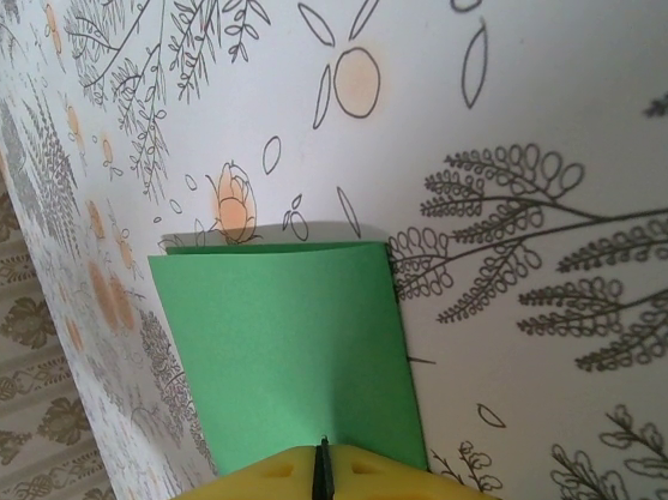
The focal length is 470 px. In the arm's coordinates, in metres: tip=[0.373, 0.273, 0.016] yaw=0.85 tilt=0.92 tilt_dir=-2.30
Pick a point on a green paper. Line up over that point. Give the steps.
Green paper: at (287, 330)
Spot straight below the gripper: (346, 452)
Offset right in the picture ≈ -0.011 m
Offset up in the picture ≈ 0.026 m
Picture right, in the arm's axes = (cos(yaw), sin(yaw)) = (cos(0.85), sin(0.85)) = (0.660, 0.751)
Picture up, in the arm's axes = (-sin(yaw), cos(yaw)) = (-0.751, 0.660)
Move = offset right × picture right + offset up × picture up = -0.011 × (0.660, 0.751) + 0.026 × (-0.751, 0.660) = (-0.027, 0.009) m
Goal = tip + move = (0.373, 0.273) + (-0.027, 0.009) = (0.346, 0.282) m
Distance to move = √((-0.027)² + 0.009²) = 0.028 m
Lined up before moving (within 0.02 m)? 0.028 ≥ 0.02, so no
